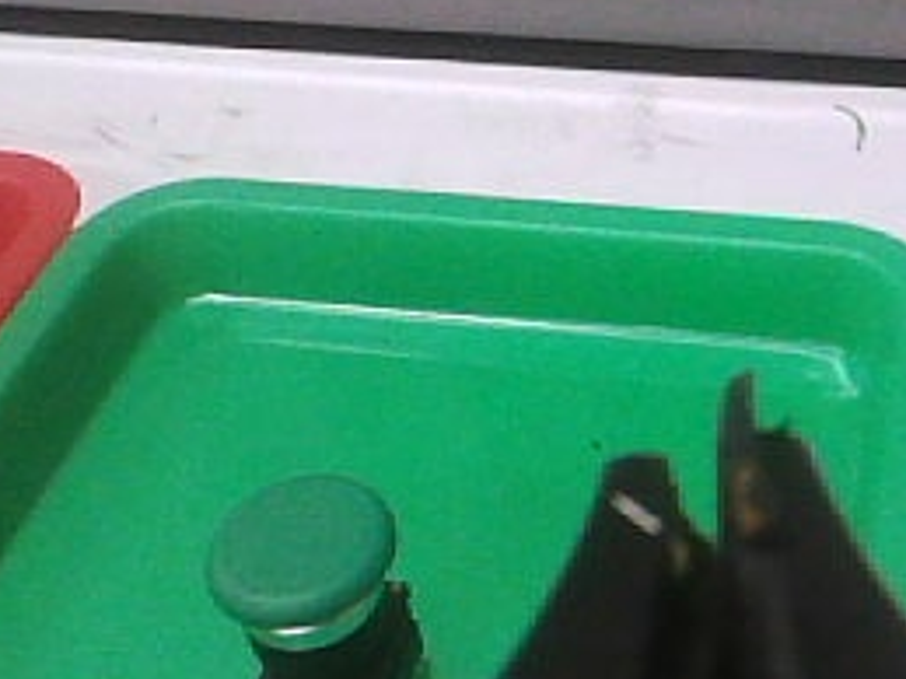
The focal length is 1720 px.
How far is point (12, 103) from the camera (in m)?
0.634
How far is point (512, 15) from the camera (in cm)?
63.1
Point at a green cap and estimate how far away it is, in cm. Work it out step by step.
Position in the image: (306, 551)
Edges: (211, 553), (393, 553)
Size in the image = 393 - 211 = 182 px
Physical size ≈ 3.6 cm
Depth = focal length · physical size / size in the image = 1720 · 3.6 / 182 = 34.0 cm
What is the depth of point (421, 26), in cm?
64.3
